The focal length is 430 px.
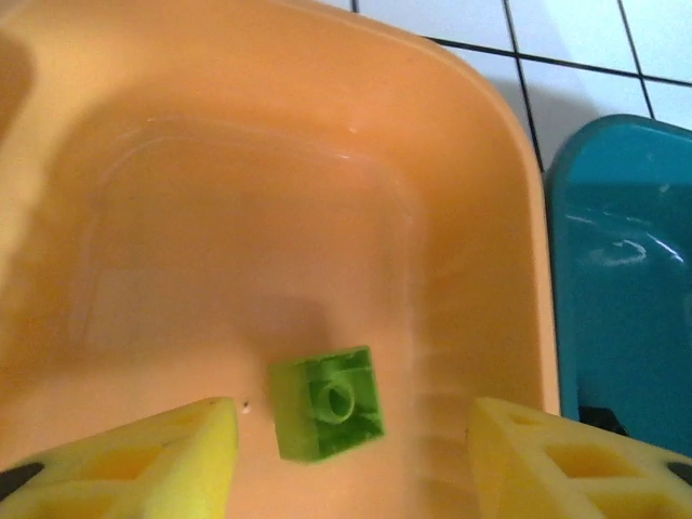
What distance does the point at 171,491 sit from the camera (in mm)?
62

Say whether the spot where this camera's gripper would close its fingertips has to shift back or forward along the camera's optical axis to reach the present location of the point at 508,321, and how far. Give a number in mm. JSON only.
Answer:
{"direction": "forward", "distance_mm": 45}

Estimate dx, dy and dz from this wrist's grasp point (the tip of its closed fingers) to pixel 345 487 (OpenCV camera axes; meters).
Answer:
(-0.001, 0.050, 0.065)

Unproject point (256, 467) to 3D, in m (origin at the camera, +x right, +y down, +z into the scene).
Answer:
(-0.031, 0.073, 0.151)

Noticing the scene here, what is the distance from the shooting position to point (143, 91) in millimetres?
150

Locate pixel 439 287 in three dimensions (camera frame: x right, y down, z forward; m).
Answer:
(0.040, 0.010, 0.178)

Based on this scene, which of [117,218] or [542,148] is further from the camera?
[542,148]

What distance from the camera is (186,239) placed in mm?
164

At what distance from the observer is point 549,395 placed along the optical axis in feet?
0.398

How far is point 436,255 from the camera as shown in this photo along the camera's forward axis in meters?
0.183

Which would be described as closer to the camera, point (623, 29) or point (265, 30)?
point (265, 30)

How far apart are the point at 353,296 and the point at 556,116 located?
169 millimetres

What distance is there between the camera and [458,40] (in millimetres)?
237

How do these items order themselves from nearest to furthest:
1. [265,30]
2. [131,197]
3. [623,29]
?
[265,30], [131,197], [623,29]

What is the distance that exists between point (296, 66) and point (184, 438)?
12.6 centimetres

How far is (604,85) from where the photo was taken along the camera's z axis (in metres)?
0.266

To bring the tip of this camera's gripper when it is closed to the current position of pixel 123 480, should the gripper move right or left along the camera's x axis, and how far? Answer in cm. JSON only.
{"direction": "left", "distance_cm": 3.3}

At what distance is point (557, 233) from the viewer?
0.450ft

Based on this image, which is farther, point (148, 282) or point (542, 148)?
point (542, 148)

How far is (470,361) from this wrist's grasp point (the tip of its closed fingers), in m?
0.074

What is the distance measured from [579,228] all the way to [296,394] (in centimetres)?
17.1

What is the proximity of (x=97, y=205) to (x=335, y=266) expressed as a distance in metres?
0.092

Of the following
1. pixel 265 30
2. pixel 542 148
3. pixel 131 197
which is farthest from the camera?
pixel 542 148

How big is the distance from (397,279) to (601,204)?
11.7 centimetres

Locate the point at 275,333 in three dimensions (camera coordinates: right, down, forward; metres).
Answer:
(-0.027, 0.028, 0.165)

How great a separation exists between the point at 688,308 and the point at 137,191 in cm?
28.1

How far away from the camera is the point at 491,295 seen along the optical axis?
0.148m
